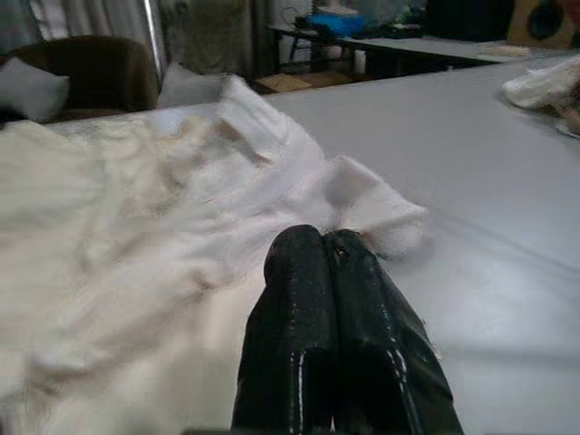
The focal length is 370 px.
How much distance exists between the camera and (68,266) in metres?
0.234

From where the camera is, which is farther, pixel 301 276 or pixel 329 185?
pixel 329 185

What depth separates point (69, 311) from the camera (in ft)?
0.600

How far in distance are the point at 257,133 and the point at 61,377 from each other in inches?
7.61

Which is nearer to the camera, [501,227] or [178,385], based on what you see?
[178,385]

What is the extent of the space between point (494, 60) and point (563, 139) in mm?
711

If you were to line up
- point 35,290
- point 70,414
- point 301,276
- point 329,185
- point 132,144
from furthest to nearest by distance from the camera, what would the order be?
point 132,144, point 329,185, point 35,290, point 70,414, point 301,276

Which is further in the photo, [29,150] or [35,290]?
[29,150]

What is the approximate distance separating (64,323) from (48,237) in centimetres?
10.6

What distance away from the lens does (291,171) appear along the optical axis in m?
0.275

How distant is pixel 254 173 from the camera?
264 mm

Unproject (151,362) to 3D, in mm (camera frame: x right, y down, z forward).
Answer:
(-67, 67, 174)

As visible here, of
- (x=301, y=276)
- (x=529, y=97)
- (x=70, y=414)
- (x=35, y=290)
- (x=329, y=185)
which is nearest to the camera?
(x=301, y=276)

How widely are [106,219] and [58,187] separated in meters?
0.065

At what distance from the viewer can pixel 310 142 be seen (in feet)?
1.001

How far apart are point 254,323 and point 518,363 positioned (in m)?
0.200

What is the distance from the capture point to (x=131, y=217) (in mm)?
272

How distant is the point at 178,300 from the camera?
190mm

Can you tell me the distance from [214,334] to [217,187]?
0.105 m

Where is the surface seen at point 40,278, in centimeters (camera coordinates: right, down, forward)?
(-15.3, 3.4, 22.1)

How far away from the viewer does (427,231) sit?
31.5 centimetres

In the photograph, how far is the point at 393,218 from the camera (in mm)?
265

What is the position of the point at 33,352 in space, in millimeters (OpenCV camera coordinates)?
(-125, 63, 176)
